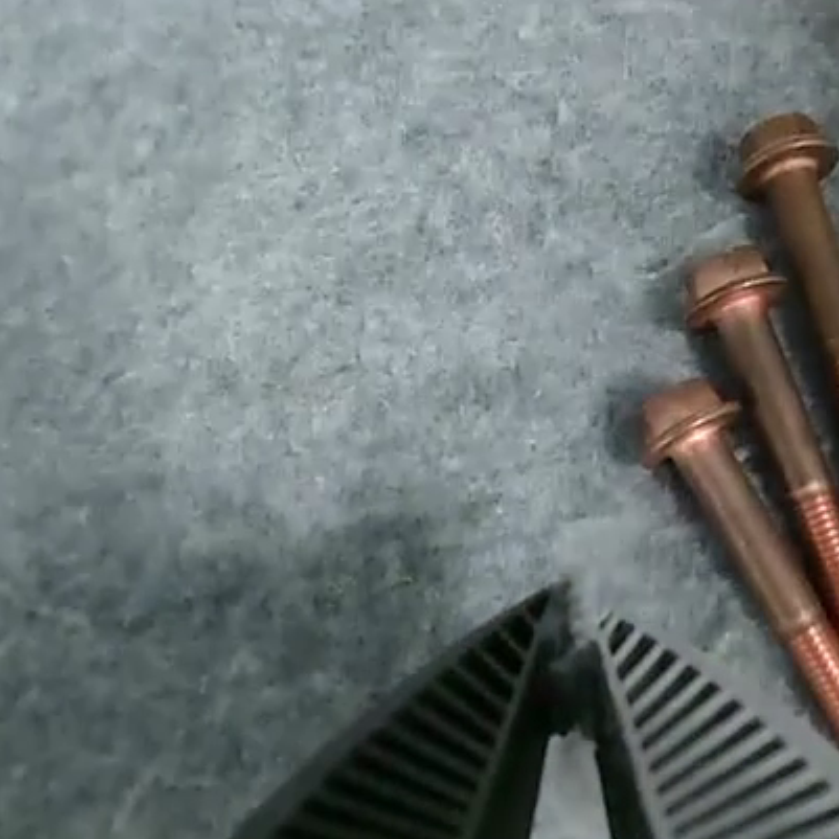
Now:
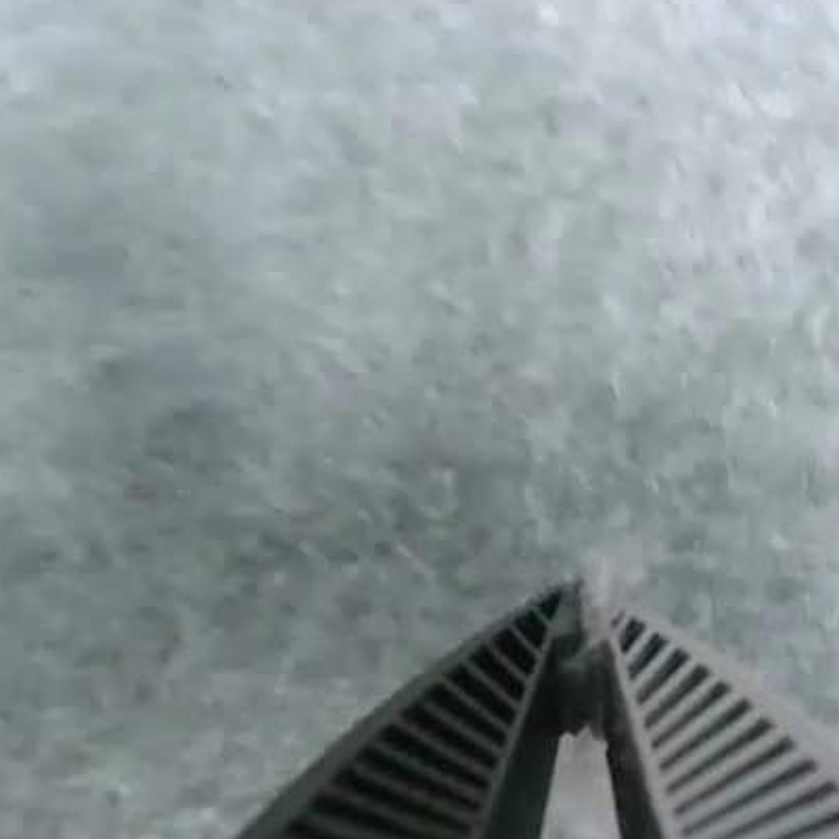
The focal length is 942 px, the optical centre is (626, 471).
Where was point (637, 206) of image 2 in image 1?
[219, 157]
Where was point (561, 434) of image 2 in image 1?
[195, 426]
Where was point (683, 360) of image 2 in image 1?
[309, 305]
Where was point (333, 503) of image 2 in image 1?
out of view
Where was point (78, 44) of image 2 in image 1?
out of view
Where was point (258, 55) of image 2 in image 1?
out of view
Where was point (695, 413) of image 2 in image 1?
[336, 355]
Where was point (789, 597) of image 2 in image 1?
[484, 514]
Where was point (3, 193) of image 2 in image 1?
out of view
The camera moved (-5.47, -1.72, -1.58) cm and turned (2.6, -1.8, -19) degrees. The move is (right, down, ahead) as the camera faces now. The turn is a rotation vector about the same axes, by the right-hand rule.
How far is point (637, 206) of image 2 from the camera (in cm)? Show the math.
Match in image 1: (219, 157)
Lens distortion: small
Corrected for the turn = (219, 157) rotated by (-2.6, 1.8, 19) degrees = (373, 100)
Shift in x = 373 - 637 = -264 px
Pixels from centre = 373 - 626 = -253 px
Depth = (focal length · move right - pixels from centre · move ahead) / shift = (942 · (-5.47) - (-253) · (-1.58)) / (-264) = (-5152.74 - 399.74) / (-264) = -5552.48 / (-264) = 21.0 cm
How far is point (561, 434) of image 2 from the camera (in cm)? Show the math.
Match in image 1: (195, 426)
Lens distortion: small
Corrected for the turn = (195, 426) rotated by (-2.6, 1.8, 19) degrees = (262, 338)
Shift in x = 262 - 561 = -299 px
Pixels from centre = 262 - 626 = -364 px
Depth = (focal length · move right - pixels from centre · move ahead) / shift = (942 · (-5.47) - (-364) · (-1.58)) / (-299) = (-5152.74 - 575.12) / (-299) = -5727.86 / (-299) = 19.2 cm
